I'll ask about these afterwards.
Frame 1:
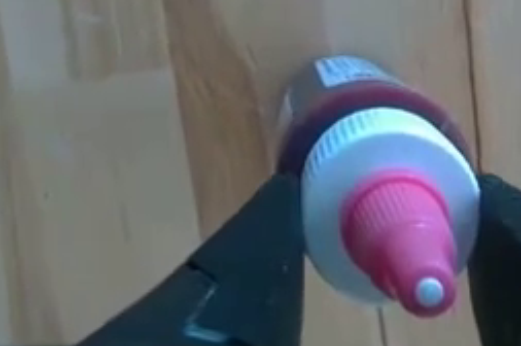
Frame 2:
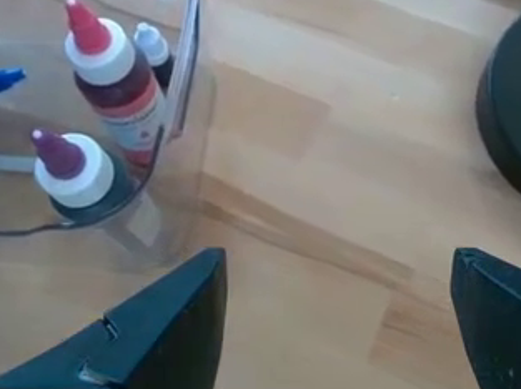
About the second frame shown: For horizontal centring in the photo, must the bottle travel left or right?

right

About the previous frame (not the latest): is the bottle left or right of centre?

right

